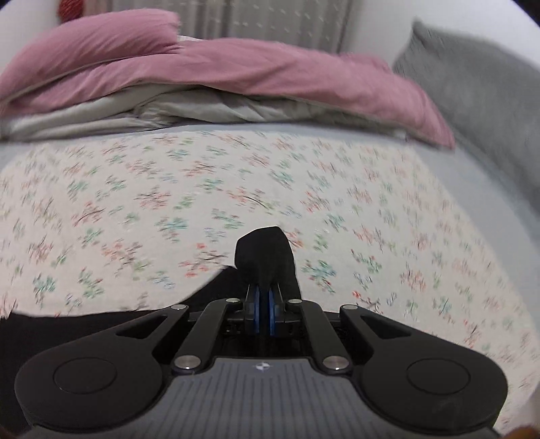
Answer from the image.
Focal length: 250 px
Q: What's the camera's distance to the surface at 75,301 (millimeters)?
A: 223 mm
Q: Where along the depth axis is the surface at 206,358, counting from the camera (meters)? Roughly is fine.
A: 0.06 m
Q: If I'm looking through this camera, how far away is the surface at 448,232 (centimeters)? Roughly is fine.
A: 42 cm
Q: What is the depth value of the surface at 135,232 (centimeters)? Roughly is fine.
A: 31 cm
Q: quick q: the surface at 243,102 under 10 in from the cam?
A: no
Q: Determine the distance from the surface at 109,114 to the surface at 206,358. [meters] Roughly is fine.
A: 0.64 m
